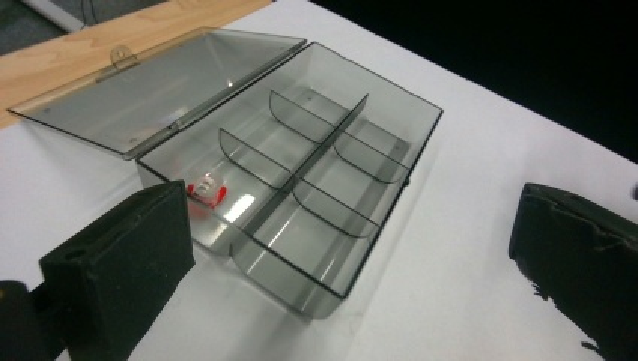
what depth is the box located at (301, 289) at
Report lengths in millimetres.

156

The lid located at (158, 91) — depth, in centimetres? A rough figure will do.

26

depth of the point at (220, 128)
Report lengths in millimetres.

213

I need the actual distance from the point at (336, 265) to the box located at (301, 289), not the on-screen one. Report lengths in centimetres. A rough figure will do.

5

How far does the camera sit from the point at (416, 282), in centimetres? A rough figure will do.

21

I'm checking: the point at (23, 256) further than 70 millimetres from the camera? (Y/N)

Y

